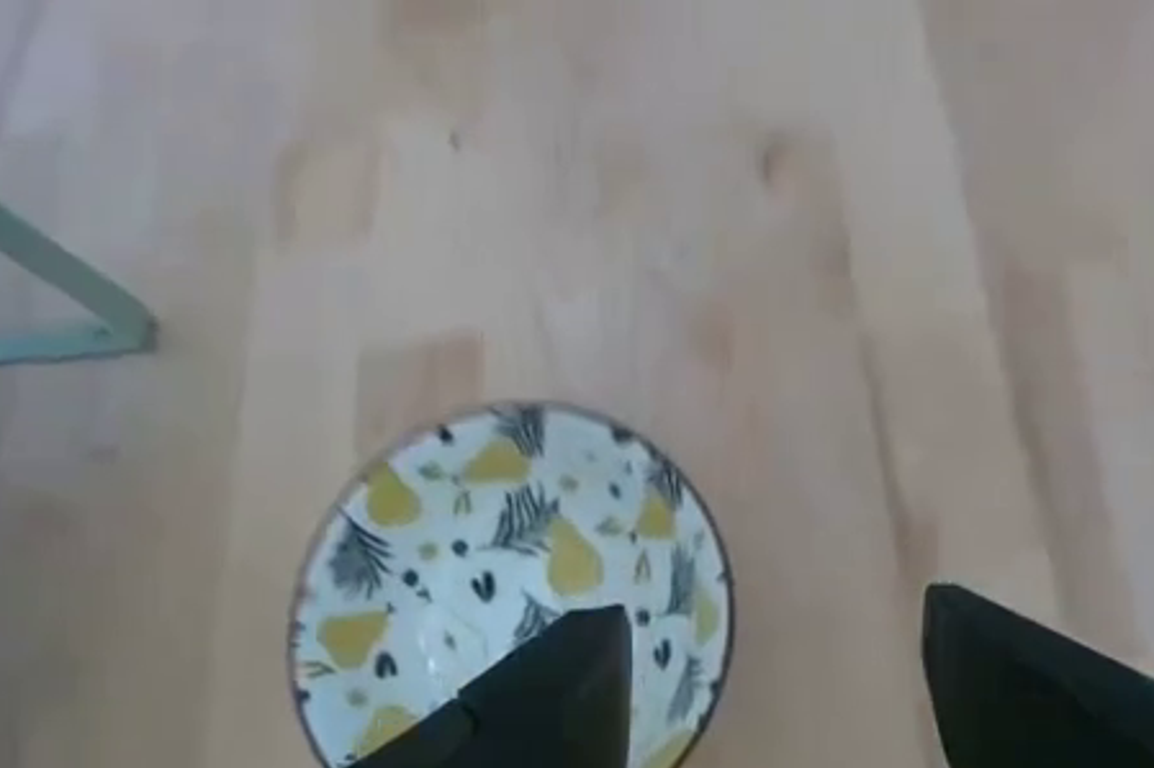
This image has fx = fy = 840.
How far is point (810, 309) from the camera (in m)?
0.305
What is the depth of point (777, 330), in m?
0.303
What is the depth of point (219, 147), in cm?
35.4
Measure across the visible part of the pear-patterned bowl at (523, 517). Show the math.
Physical span ≈ 12.0 cm
Edges: (305, 565), (732, 630)
Span in pixels = sqrt((732 - 305)^2 + (630 - 565)^2) = 432 px
